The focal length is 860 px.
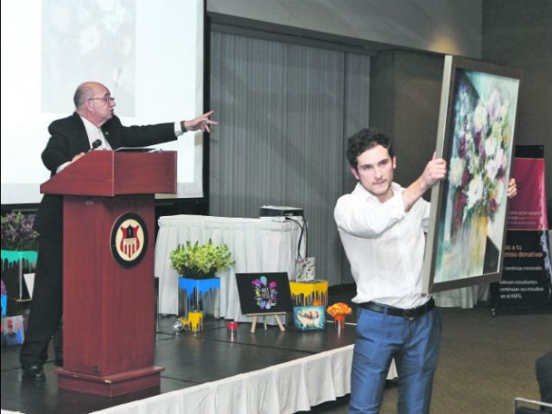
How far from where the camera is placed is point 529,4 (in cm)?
1093

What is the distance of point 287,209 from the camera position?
6.37 meters

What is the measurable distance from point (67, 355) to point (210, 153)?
4.63 m

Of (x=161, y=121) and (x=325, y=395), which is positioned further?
(x=161, y=121)

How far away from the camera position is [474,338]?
7.12 metres

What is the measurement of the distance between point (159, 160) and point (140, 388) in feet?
3.49

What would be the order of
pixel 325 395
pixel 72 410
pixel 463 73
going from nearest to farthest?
1. pixel 463 73
2. pixel 72 410
3. pixel 325 395

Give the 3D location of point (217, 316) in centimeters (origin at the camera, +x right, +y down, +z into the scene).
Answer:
(-43, 80, 629)

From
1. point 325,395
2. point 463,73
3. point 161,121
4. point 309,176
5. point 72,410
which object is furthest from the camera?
point 309,176

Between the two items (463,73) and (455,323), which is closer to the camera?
(463,73)

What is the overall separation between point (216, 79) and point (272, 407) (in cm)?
460

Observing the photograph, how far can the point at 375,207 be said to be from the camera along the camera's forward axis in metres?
2.61

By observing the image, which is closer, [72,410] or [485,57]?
[72,410]

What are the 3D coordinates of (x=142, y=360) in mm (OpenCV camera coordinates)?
(-630, 723, 4055)

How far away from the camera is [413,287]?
2748 millimetres

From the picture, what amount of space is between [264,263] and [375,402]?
3.41 meters

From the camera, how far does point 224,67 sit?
8.50 m

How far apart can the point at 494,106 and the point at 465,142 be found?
0.19m

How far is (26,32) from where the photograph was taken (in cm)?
559

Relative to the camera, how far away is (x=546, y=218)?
8475 mm

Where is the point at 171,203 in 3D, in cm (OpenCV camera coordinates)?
(-87, -3, 715)

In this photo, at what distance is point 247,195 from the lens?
349 inches

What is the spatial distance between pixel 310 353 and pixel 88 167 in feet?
6.14
